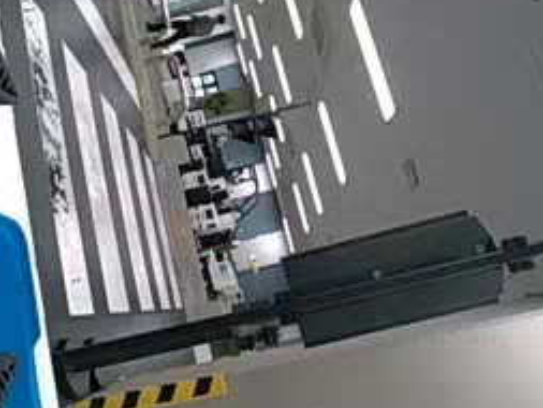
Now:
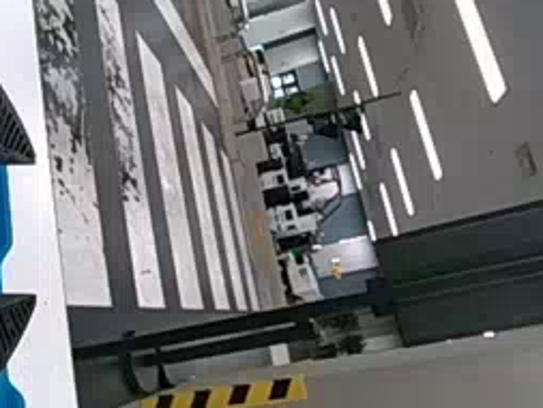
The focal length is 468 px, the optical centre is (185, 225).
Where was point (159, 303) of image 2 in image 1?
[89, 310]
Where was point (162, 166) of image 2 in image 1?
[89, 175]
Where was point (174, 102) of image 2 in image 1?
[100, 110]
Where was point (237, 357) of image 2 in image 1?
[164, 357]
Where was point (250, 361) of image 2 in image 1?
[176, 360]
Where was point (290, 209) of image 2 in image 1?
[211, 208]
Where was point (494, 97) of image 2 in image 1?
[386, 116]
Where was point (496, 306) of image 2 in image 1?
[375, 312]
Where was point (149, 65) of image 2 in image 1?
[74, 74]
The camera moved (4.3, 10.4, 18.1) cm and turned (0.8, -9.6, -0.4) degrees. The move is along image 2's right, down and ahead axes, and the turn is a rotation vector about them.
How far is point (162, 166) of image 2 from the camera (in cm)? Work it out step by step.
Match in image 1: (89, 175)
Lens distortion: small
With the camera's turn undone = (89, 175) rotated by (-0.8, 9.6, 0.4) degrees = (169, 182)
Parallax in y = 182 - 166 = 16 px
Pixels from centre = 182 - 225 = -43 px
Depth = (focal length × move down - pixels from centre × move ahead) / parallax = (468 × 10.4 - (-43) × 18.1) / 16 = (4867.2 - (-778.3)) / 16 = 5645.5 / 16 = 352.8 cm
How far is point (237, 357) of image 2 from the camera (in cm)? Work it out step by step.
Match in image 1: (164, 357)
Lens distortion: small
With the camera's turn undone = (164, 357) rotated by (-0.8, 9.6, 0.4) degrees = (242, 365)
Parallax in y = 365 - 357 = 8 px, too small to triangulate
Depth by eye ≈ 449.9 cm
